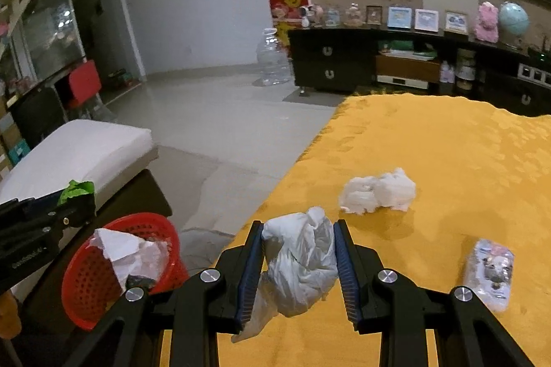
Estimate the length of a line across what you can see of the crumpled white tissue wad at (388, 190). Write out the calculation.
Real size ~ 8.8 cm
Endpoints: (340, 193), (416, 189)
Size in pixels = sqrt((416 - 340)**2 + (193 - 189)**2) = 76 px
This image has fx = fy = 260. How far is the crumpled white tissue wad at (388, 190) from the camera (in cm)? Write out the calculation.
Depth = focal length * real size / size in pixels = 260 * 8.8 / 76 = 30.1 cm
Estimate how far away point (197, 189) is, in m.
1.01
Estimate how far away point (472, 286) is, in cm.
17.3
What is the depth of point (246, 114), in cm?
152.0
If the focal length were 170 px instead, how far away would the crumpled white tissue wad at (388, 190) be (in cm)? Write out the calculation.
Depth = focal length * real size / size in pixels = 170 * 8.8 / 76 = 19.7 cm
